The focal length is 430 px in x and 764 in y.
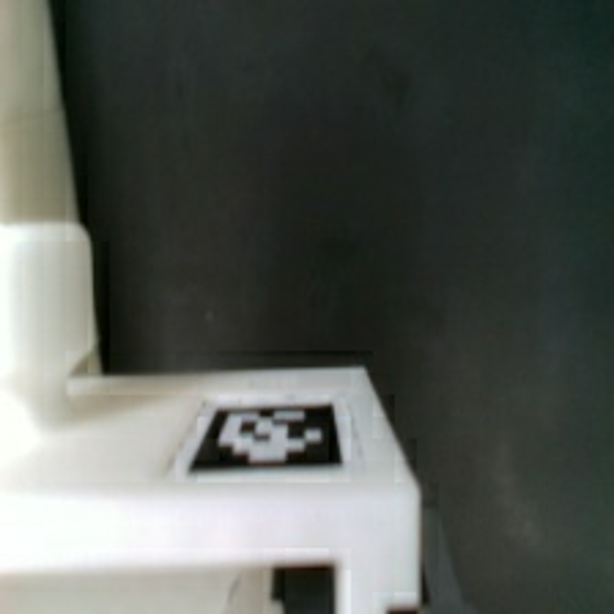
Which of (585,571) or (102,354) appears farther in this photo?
(102,354)

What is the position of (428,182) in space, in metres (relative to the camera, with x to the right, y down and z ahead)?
(0.032, -0.019, 0.119)

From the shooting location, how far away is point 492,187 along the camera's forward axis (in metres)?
0.115

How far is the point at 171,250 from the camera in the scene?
0.150 metres

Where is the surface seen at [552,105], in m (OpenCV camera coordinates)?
(0.059, -0.027, 0.107)

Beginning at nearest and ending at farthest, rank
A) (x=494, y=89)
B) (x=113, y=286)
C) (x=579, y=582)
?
(x=494, y=89) → (x=579, y=582) → (x=113, y=286)

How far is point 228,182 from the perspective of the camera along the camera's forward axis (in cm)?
13.7

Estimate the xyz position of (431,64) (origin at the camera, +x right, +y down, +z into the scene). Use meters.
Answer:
(0.031, -0.035, 0.113)

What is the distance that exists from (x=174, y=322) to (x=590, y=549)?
13.9cm

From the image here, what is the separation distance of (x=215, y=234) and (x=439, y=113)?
0.073 m

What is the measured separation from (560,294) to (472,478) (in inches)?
1.58

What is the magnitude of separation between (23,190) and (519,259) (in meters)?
0.162

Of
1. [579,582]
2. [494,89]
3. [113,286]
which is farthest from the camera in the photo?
[113,286]

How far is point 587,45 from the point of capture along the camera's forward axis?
10.2 centimetres

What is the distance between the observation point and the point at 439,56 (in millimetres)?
112

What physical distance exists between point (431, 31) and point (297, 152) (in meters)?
0.041

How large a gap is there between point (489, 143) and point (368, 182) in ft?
0.105

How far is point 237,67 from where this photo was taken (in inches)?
5.06

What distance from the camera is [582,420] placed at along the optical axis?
4.72 inches

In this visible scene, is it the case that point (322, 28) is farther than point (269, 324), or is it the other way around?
point (269, 324)

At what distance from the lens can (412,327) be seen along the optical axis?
0.129 meters

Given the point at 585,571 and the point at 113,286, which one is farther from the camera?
the point at 113,286

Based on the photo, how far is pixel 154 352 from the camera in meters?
0.162
